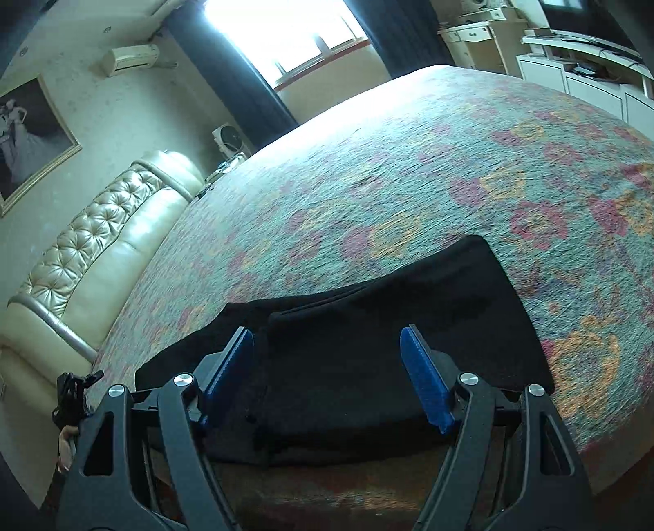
> For my depth test, please say which of the surface at [235, 251] and the surface at [191, 135] is the farther object.
The surface at [191, 135], by depth.
> quick q: the surface at [415, 225] under 0.2 m from the cam? Write 1 for yes and 0 for no.
0
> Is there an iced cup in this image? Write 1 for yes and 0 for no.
0
> Point to a woven bedspread, then give the depth in m.
[368, 196], 0.451 m
